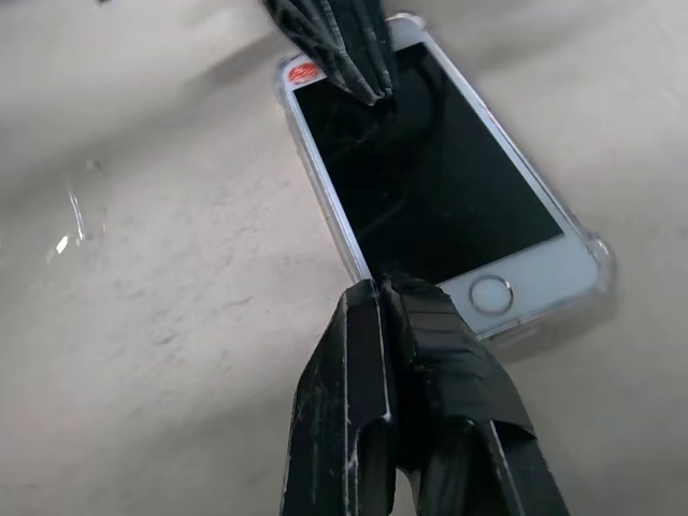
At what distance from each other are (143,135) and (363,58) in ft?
0.28

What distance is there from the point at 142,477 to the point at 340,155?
0.343 ft

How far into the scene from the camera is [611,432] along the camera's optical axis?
94mm

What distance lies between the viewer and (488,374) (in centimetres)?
6.3

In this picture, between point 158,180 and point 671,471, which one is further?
point 158,180

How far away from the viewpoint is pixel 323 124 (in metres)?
0.14

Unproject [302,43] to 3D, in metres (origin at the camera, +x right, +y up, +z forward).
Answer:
(-0.011, 0.065, 0.129)

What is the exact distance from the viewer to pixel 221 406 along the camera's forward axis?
11.1cm

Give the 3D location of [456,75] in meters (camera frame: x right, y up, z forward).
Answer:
(0.039, 0.060, 0.140)

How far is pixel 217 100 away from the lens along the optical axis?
0.510ft

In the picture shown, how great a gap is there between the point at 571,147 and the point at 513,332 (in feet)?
0.20

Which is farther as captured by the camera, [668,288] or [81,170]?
[81,170]

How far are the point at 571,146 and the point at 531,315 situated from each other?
0.186ft

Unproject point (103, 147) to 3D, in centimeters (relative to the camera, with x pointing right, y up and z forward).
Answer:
(-8.7, 4.1, 15.6)

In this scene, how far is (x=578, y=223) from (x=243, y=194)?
0.10 metres

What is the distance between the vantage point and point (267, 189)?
0.14m

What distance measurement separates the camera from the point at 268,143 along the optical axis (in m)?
0.14

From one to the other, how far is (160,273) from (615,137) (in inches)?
5.68

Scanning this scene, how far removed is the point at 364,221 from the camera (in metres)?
0.12

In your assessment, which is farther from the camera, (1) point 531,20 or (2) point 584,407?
(1) point 531,20

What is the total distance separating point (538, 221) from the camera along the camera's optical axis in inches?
4.46
